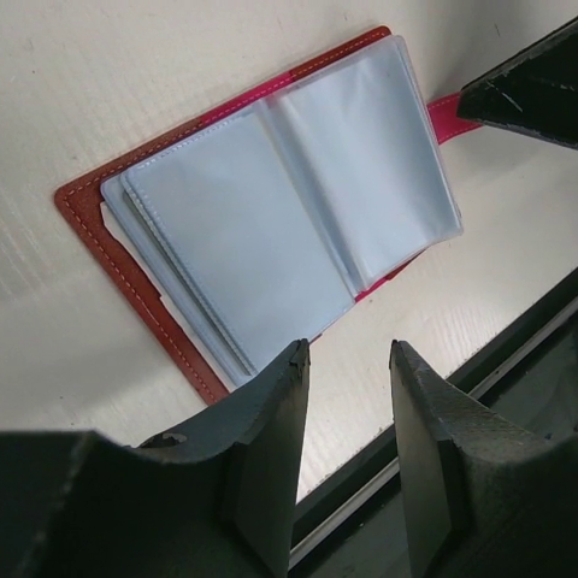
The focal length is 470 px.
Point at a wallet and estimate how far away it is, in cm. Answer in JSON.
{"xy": [242, 229], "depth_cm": 18.2}
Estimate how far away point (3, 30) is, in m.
0.139
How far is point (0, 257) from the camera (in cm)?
14.6
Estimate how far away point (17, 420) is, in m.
0.155
